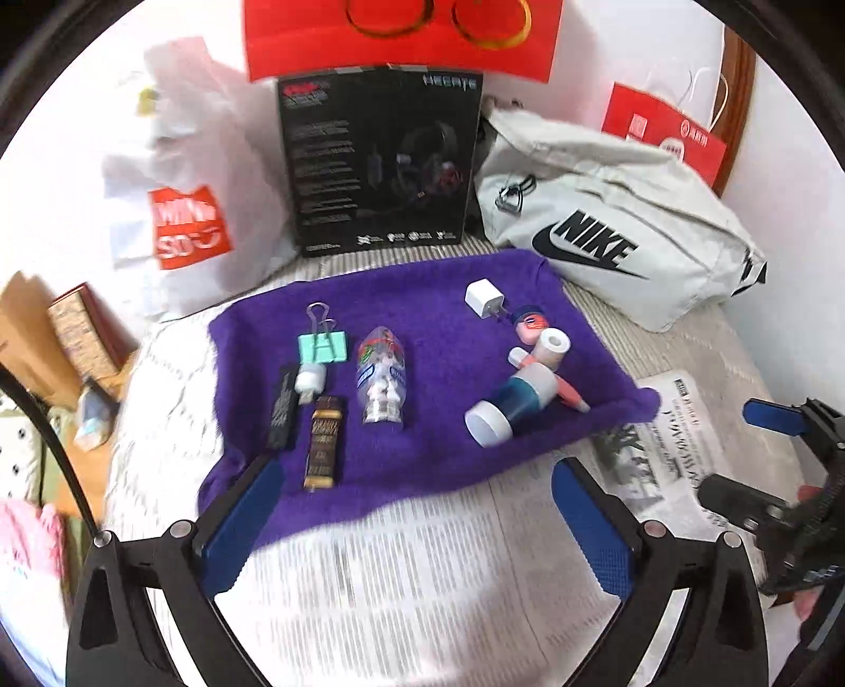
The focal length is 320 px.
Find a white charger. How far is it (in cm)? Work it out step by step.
Location: (485, 298)
Edges: (469, 284), (499, 314)
Size in the image = sqrt((499 - 469)^2 + (314 - 284)^2) = 42 px
Actual size: about 4.3 cm
Distance from the camera = focal length * actual size / size in the image = 320 * 4.3 / 42 = 32.8 cm
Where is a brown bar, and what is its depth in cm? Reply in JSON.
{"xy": [324, 441], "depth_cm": 23.0}
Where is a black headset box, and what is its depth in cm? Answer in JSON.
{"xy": [381, 158], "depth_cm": 29.4}
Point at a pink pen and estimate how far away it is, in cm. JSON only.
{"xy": [564, 388], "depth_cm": 26.1}
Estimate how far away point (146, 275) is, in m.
0.253
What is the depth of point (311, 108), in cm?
22.9
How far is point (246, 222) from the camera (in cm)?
26.8
